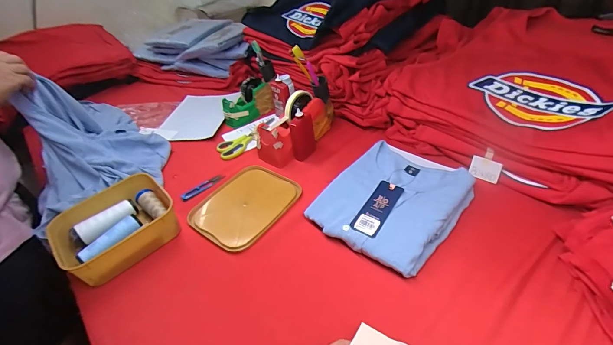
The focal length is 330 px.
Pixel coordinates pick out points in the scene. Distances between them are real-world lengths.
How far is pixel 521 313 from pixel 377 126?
469 millimetres

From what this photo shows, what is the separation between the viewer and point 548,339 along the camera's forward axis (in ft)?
1.350

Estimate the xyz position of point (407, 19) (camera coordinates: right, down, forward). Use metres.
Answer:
(0.247, -0.374, 0.804)

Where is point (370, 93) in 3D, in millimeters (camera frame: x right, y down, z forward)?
(149, -183, 762)

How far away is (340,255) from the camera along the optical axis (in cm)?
54.3

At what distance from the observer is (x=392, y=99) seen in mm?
731

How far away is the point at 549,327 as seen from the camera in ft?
1.384

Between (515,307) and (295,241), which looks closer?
(515,307)

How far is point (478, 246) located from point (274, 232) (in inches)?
13.49

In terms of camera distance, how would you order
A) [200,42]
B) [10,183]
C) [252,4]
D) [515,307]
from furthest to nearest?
1. [252,4]
2. [200,42]
3. [10,183]
4. [515,307]

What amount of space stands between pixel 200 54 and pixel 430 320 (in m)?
1.031

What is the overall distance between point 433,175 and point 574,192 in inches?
8.41

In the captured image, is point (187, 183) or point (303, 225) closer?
point (303, 225)

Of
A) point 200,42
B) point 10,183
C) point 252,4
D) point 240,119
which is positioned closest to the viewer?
point 10,183

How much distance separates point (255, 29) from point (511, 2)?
90.2cm

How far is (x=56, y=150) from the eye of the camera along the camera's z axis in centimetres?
69.4

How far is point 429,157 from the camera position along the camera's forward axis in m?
0.708

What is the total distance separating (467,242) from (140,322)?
52.6 cm

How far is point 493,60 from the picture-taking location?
0.694m

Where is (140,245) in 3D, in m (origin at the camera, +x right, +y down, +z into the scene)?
(-0.285, 0.125, 0.567)

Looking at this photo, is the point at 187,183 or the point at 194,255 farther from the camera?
the point at 187,183

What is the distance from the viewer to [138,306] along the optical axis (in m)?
0.521

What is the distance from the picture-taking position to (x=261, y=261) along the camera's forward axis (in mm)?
560
